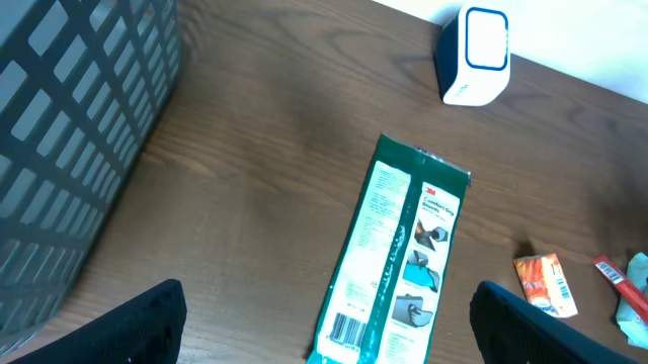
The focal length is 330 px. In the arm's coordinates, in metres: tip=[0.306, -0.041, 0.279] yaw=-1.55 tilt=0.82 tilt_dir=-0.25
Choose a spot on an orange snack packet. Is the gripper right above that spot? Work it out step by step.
Orange snack packet: at (539, 268)
Where the gripper would land: (252, 294)
Error right in the image ≈ 0.352 m
Error up in the image ≈ 0.033 m
Image right, in the arm's axes = (cos(yaw), sin(yaw)) = (cos(-1.55), sin(-1.55)) = (0.021, -1.000)
Image up, in the arm's axes = (-sin(yaw), cos(yaw)) = (1.000, 0.021)
Move = error right · image right + error up · image up = 0.352 · (0.021, -1.000) + 0.033 · (1.000, 0.021) = (0.040, -0.351) m
Goal = tip + move = (0.306, -0.041) + (0.040, -0.351) = (0.346, -0.392) m
Length of the move = √(0.040² + (-0.351)²) = 0.353 m
Lined up (within 0.02 m)? 0.353 ≥ 0.02, so no
